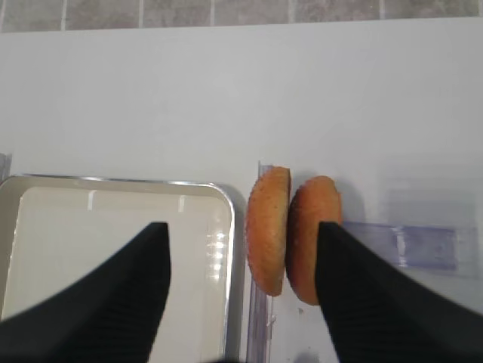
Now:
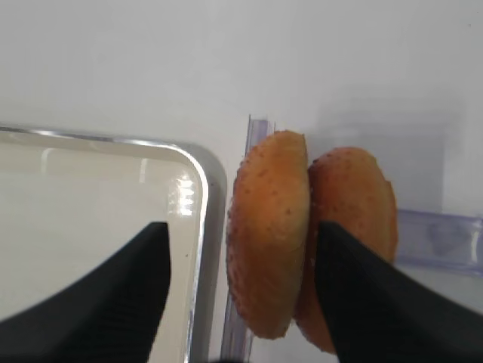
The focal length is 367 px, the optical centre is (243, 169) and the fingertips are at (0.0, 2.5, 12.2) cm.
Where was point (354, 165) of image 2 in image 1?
[319, 184]
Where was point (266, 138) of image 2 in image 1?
[266, 171]
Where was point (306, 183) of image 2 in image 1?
[287, 192]
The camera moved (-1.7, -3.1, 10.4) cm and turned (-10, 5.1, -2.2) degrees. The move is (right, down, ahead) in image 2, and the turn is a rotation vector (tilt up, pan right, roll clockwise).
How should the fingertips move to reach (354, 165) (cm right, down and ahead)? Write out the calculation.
In image 1: (319, 184)
Lens distortion: small
Corrected for the turn = (319, 184) rotated by (10, -5.1, 2.2) degrees = (286, 122)
Parallax in x = 286 − 354 = -68 px
Pixels from centre = 286 − 243 = 43 px
Depth = (focal length × move right − pixels from centre × move ahead) / parallax = (367 × (-1.7) − 43 × 10.4) / (-68) = (-623.9 − 447.2) / (-68) = -1071.1 / (-68) = 15.8 cm
Right of the camera = (x − centre x) × depth / focal length = (354 − 243) × 15.8 / 367 = 4.8 cm
Down from the camera = (y − centre y) × depth / focal length = (165 − 169) × 15.8 / 367 = -0.2 cm
Offset = (right, down, depth) − fingertips = (4.8, -0.2, 15.8) − (0.0, 2.5, 12.2) = (4.8, -2.7, 3.6) cm
Between the fingers? no
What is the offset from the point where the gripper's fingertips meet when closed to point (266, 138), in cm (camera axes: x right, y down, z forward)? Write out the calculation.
In image 1: (266, 171)
Lens distortion: small
Corrected for the turn = (266, 171) rotated by (10, -5.1, 2.2) degrees = (234, 107)
Parallax in x = 234 − 266 = -32 px
Pixels from centre = 234 − 243 = -9 px
Depth = (focal length × move right − pixels from centre × move ahead) / parallax = (367 × (-1.7) − (-9) × 10.4) / (-32) = (-623.9 − (-93.6)) / (-32) = -530.3 / (-32) = 16.6 cm
Right of the camera = (x − centre x) × depth / focal length = (266 − 243) × 16.6 / 367 = 1.0 cm
Down from the camera = (y − centre y) × depth / focal length = (138 − 169) × 16.6 / 367 = -1.4 cm
Offset = (right, down, depth) − fingertips = (1.0, -1.4, 16.6) − (0.0, 2.5, 12.2) = (1.0, -3.9, 4.4) cm
Between the fingers? no
